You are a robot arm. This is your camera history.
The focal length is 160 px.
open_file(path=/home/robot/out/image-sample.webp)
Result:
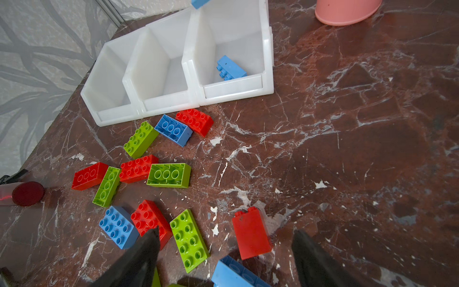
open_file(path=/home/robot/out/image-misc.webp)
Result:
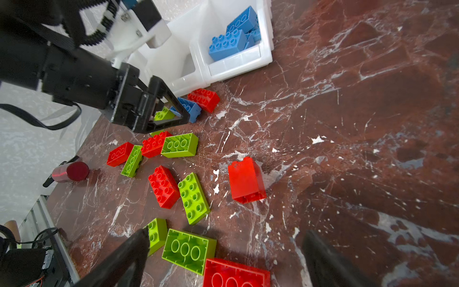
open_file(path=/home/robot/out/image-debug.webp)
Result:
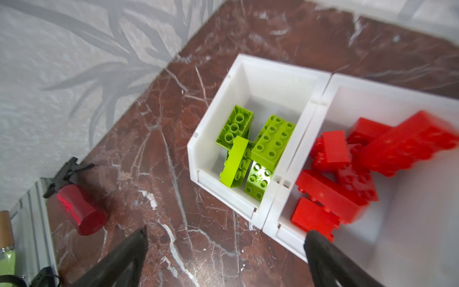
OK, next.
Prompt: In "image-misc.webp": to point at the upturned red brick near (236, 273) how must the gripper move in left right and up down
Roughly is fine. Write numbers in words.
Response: right: one inch and down: four inches

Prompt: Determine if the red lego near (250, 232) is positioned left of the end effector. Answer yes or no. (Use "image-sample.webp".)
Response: no

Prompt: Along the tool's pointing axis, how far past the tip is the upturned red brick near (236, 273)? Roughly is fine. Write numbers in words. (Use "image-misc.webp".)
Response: one inch

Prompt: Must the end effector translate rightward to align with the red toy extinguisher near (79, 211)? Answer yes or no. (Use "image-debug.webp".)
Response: no

